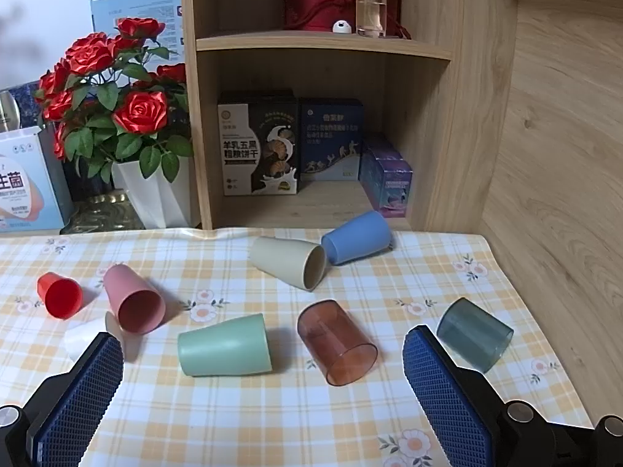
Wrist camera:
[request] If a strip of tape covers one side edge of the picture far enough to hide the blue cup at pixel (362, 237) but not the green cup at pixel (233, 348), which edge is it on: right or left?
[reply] right
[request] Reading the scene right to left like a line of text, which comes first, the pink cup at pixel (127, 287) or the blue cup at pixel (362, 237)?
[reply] the blue cup
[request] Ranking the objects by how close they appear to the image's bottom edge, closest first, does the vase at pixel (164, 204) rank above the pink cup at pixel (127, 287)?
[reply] no
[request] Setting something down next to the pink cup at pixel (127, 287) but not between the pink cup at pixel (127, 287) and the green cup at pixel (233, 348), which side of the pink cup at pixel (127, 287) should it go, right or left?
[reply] left
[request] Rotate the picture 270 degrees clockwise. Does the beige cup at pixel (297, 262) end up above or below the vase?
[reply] above
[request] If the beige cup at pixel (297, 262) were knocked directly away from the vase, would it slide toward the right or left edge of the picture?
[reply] right
